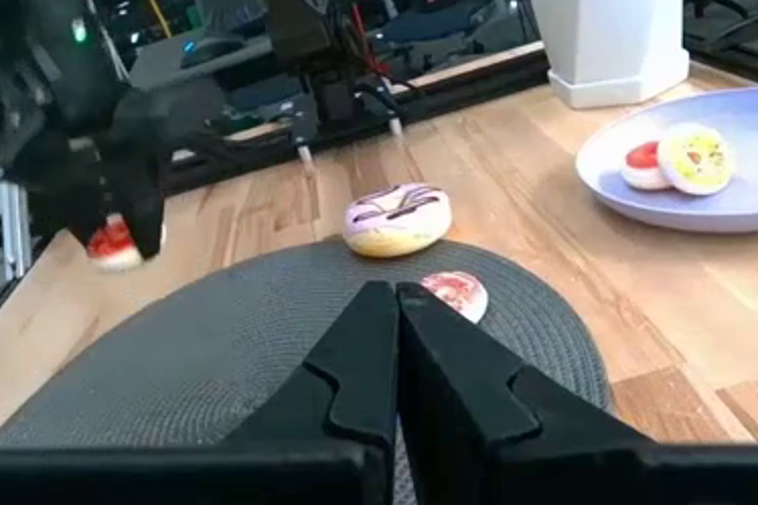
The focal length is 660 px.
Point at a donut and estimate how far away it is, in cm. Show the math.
Position in the image: (400, 215)
Endpoints: (344, 239), (448, 204)
Size in the image = √((448 − 344)² + (239 − 204)²) = 110 px
Actual size ≈ 7.9 cm
Depth = focal length × actual size ÷ size in the image = 660 × 7.9 ÷ 110 = 47.4 cm
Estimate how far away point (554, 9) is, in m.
0.628
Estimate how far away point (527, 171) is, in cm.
55.4
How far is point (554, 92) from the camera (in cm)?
70.8
